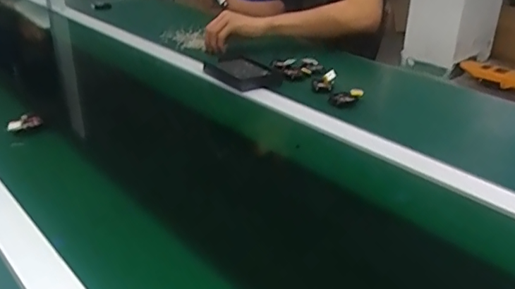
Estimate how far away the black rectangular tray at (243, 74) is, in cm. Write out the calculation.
Endpoints: (203, 63), (284, 78)
Actual size ≈ 14.8 cm
Size in pixels = √((284 − 203)² + (78 − 63)²) = 82 px
Focal length ≈ 510 px
Distance from the camera = focal length × actual size ÷ size in pixels = 510 × 14.8 ÷ 82 = 92.0 cm
